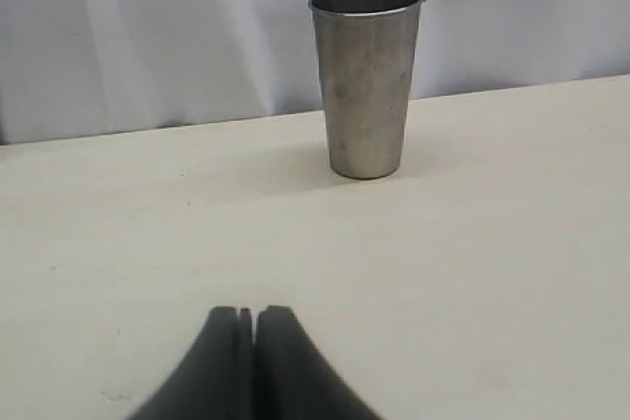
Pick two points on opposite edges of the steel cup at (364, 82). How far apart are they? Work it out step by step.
Physical size ~ 7.2 cm
Edges: (319, 82), (411, 82)
Apparent size = 411 - 319 = 92 px
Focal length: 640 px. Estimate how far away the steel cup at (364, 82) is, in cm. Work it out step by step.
Depth = focal length * physical size / apparent size = 640 * 7.2 / 92 = 50.1 cm
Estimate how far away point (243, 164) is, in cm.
59.7
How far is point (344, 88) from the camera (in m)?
0.51
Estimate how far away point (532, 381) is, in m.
0.35
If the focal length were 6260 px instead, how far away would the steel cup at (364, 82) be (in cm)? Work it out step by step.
Depth = focal length * physical size / apparent size = 6260 * 7.2 / 92 = 489.9 cm
